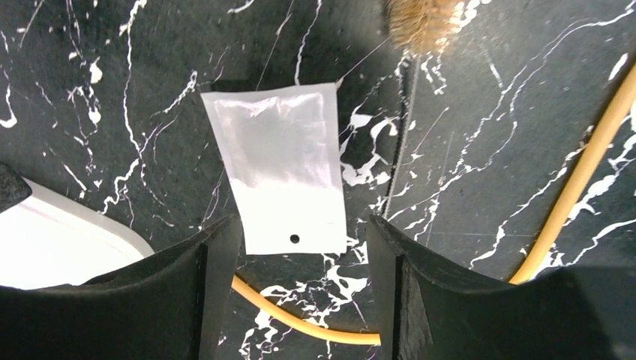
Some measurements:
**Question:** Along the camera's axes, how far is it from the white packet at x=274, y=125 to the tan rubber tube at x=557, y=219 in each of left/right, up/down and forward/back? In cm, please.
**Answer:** 14.6 centimetres right; 4.6 centimetres down; 1.5 centimetres forward

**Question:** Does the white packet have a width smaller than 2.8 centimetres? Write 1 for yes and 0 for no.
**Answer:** 0

